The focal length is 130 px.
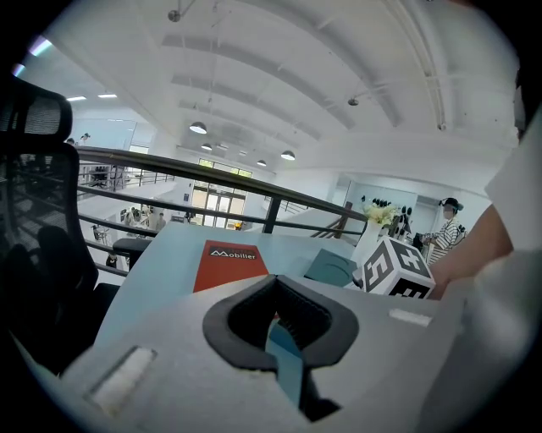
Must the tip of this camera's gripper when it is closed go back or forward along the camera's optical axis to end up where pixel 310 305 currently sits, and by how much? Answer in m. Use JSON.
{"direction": "back", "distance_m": 0.048}

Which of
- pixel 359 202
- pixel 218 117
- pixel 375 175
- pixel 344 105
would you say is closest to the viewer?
pixel 344 105

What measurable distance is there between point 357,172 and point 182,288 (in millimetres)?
4532

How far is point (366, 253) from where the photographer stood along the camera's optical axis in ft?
1.72

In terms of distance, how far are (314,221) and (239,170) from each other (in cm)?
555.3

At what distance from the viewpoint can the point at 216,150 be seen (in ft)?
18.94

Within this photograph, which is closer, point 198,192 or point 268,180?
point 198,192

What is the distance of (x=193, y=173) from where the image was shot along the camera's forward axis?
0.55 m

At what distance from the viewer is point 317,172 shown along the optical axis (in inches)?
195.87

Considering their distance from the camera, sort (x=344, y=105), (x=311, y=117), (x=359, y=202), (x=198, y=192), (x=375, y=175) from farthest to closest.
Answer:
(x=198, y=192)
(x=359, y=202)
(x=311, y=117)
(x=375, y=175)
(x=344, y=105)

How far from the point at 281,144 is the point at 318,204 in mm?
5787

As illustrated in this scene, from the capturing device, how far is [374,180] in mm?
4215

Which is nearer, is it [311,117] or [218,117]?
[311,117]

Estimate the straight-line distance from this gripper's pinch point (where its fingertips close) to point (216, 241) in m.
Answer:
0.34

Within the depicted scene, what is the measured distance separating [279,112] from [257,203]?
12.756 ft

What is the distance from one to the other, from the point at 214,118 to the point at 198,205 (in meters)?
4.13

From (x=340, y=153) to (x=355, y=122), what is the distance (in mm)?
1231

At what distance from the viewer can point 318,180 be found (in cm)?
489.3

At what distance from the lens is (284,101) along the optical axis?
10.292ft

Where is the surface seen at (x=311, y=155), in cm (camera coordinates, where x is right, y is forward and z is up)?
(165.7, 522.1, 263.6)

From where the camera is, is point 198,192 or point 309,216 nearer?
point 309,216

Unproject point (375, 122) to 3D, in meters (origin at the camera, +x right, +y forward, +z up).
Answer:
(2.843, 2.520, 2.592)

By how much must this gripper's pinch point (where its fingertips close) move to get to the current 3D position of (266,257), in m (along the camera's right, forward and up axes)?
(-0.034, 0.343, -0.104)

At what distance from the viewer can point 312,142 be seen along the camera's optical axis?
16.322 feet

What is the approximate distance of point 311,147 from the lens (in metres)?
5.26

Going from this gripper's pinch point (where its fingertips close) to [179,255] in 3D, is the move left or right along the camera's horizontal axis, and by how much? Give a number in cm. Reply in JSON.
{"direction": "left", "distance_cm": 27.1}

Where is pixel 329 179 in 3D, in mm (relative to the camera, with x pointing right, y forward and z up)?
(2092, 4523, 1329)
